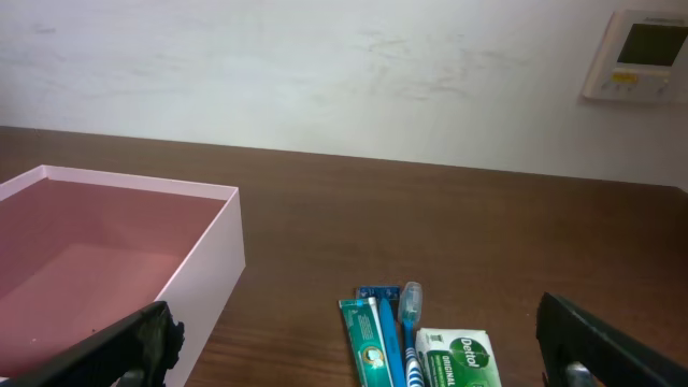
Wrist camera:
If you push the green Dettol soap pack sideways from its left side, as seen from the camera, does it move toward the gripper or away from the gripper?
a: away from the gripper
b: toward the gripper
a
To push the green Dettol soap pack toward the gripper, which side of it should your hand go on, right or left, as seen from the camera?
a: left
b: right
b
